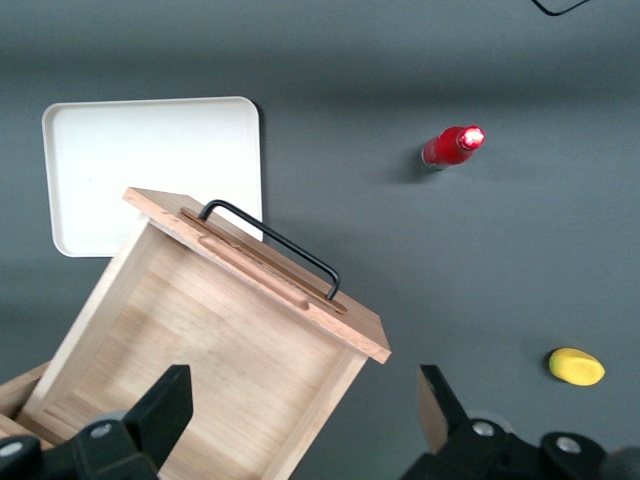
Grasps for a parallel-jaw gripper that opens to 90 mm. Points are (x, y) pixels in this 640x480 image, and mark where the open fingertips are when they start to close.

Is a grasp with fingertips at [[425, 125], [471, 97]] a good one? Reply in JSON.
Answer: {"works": false, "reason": "misses"}

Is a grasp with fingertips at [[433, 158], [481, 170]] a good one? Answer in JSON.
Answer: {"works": false, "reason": "misses"}

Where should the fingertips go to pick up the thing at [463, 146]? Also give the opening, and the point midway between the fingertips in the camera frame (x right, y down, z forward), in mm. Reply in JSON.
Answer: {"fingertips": [[454, 166], [480, 117]], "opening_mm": 70, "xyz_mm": [183, -126, 493]}

